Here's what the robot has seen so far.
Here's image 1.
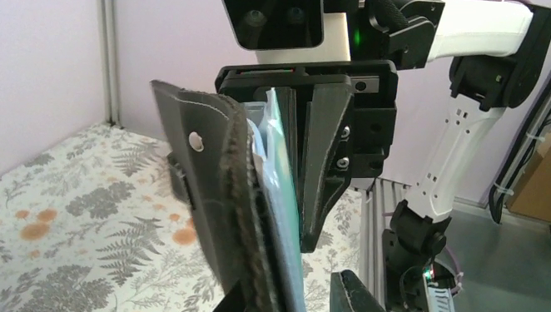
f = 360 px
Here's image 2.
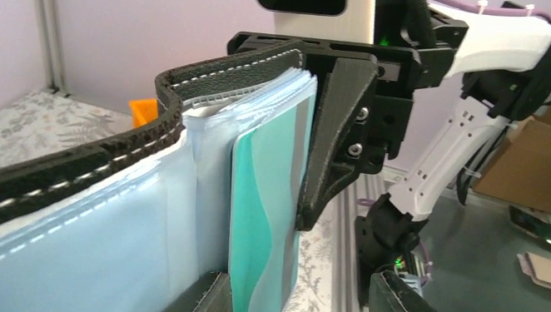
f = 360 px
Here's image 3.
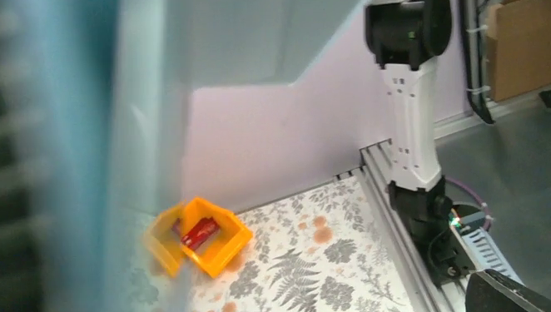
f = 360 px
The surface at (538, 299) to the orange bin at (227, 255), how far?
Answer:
About 71.7cm.
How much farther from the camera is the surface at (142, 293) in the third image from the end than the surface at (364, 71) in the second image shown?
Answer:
37.6cm.
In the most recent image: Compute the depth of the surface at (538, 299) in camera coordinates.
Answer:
About 7.0cm.
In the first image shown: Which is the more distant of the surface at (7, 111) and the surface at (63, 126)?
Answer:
The surface at (63, 126).
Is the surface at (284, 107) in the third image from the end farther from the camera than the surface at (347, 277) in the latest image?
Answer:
No.
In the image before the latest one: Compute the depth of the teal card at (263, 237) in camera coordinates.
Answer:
About 10.1cm.
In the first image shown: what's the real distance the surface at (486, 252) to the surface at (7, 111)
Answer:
About 99.0cm.
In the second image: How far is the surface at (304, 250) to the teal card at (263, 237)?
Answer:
About 56.5cm.
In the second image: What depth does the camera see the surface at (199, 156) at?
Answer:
About 7.6cm.
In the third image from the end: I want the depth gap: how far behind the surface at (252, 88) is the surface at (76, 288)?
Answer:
About 34.0cm.
